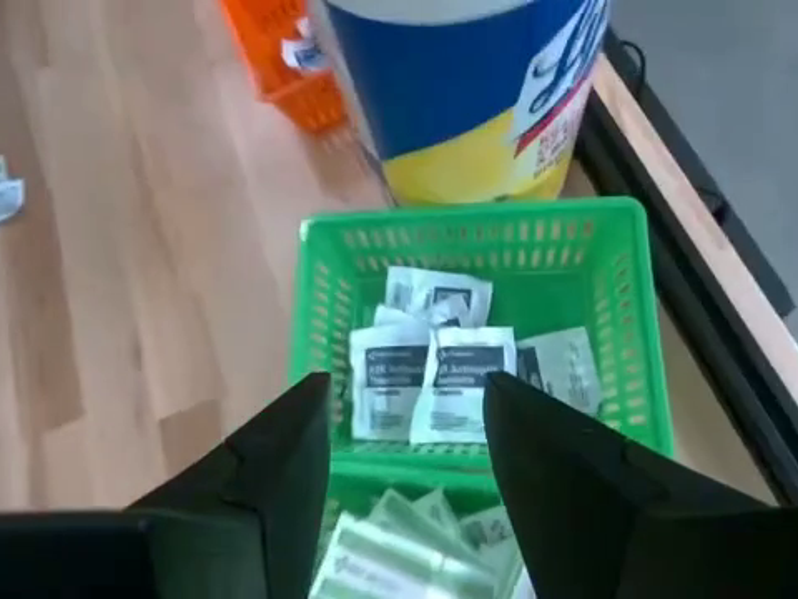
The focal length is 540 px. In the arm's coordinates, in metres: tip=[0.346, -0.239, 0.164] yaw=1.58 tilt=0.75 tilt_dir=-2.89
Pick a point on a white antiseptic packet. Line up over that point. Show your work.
White antiseptic packet: at (389, 348)
Where the gripper would land: (456, 448)
Gap right in the image ≈ -0.030 m
Gap up in the image ≈ 0.049 m
Image right, in the arm's axes = (cos(yaw), sin(yaw)) = (cos(1.58), sin(1.58)) = (-0.009, 1.000)
Image up, in the arm's axes = (-sin(yaw), cos(yaw)) = (-1.000, -0.009)
Move = gap right × image right + gap up × image up = -0.030 × (-0.009, 1.000) + 0.049 × (-1.000, -0.009) = (-0.049, -0.030) m
Target = tip + move = (0.346, -0.239) + (-0.049, -0.030) = (0.297, -0.269) m
Distance to move = √((-0.049)² + (-0.030)²) = 0.057 m
Lined up before the move (within 0.02 m)? 0.057 ≥ 0.02, so no
